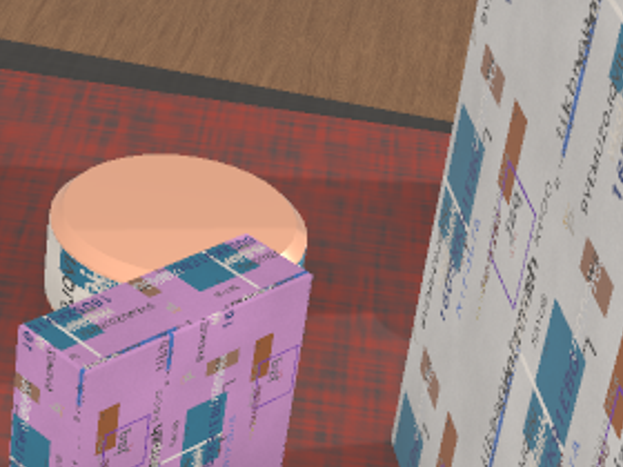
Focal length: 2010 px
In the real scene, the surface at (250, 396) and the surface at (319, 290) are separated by 14 cm, point to point.
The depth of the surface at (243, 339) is 55 cm.
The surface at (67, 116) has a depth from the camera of 78 cm.
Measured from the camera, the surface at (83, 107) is 79 cm away.
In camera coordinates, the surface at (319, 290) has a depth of 70 cm.
